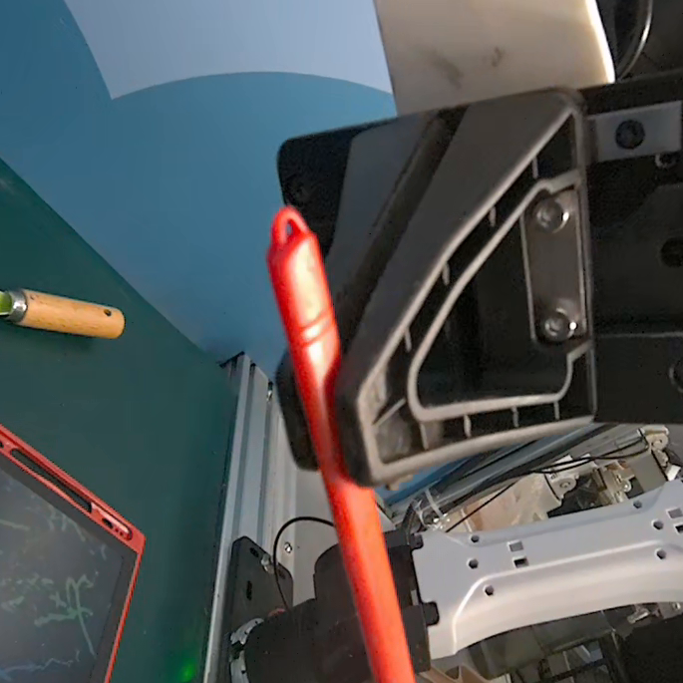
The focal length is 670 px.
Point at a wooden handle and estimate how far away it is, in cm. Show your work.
Location: (54, 313)
Endpoints: (13, 305), (125, 325)
Apparent span = √((125 − 13)² + (325 − 305)²) = 114 px
Real span ≈ 7.7 cm
Depth = focal length × real span ÷ apparent span = 670 × 7.7 ÷ 114 = 45.3 cm
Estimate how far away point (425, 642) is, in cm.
40.5
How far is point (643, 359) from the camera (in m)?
0.15
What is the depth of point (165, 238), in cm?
59.4
